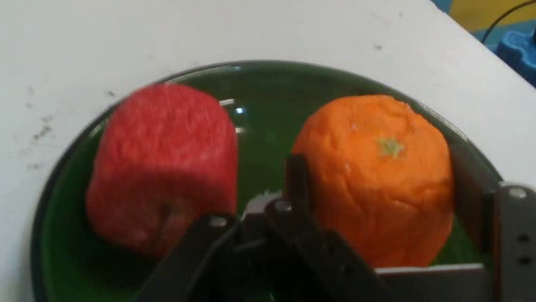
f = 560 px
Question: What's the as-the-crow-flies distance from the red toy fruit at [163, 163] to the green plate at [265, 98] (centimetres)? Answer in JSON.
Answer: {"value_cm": 12}

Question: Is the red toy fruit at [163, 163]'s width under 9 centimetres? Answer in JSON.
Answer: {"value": true}

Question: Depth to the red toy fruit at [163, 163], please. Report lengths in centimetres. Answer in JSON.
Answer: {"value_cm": 23}

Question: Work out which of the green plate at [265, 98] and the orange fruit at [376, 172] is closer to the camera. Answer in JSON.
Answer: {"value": "orange fruit"}

